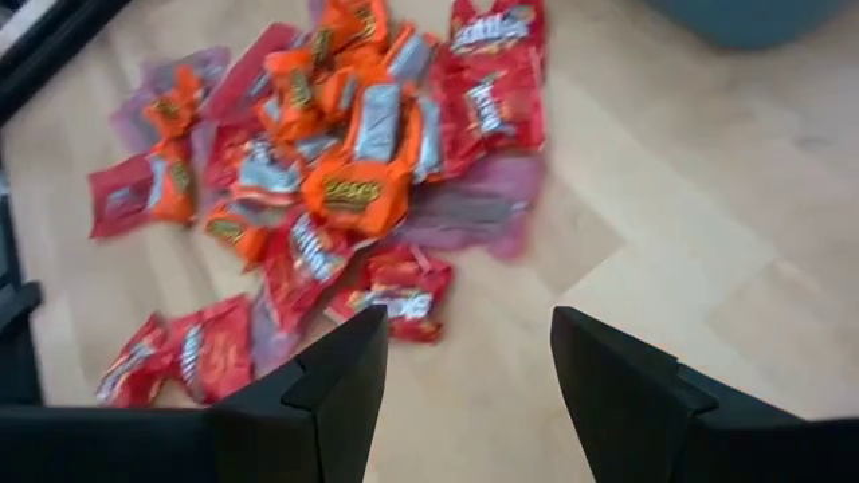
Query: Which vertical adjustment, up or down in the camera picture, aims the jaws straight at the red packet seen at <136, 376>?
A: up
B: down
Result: B
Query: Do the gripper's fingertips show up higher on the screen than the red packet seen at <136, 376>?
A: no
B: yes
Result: B
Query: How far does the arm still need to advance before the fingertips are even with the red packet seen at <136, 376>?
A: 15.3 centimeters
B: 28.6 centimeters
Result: A
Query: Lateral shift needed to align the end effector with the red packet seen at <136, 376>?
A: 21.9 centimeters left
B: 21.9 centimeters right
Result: A
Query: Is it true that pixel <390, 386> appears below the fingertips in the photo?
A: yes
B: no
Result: A
